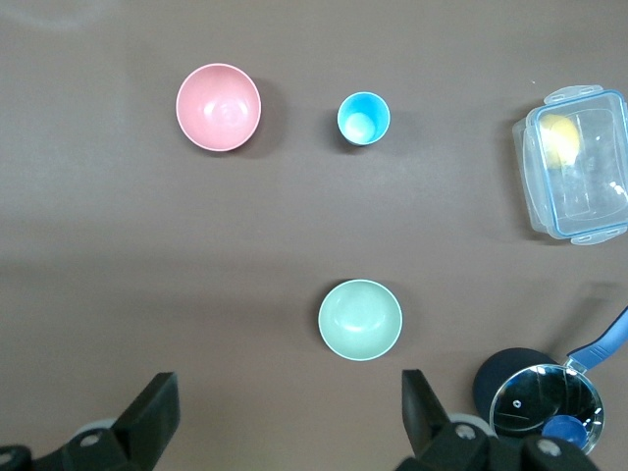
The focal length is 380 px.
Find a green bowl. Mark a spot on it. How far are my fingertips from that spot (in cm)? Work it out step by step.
Where the fingertips would meet: at (291, 375), depth ≈ 16.4 cm
Green bowl: at (360, 319), depth ≈ 65.2 cm
Ahead = object depth - fingertip depth = 65.2 - 16.4 = 48.8 cm
Right of the fingertips ≈ 8.7 cm
Down from the fingertips ≈ 8.1 cm
Distance = sqrt(ahead^2 + right^2 + down^2) = sqrt(48.8^2 + 8.7^2 + 8.1^2) = 50.2 cm
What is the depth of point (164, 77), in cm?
64.1
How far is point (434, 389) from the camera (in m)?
0.67
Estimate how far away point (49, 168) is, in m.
0.66
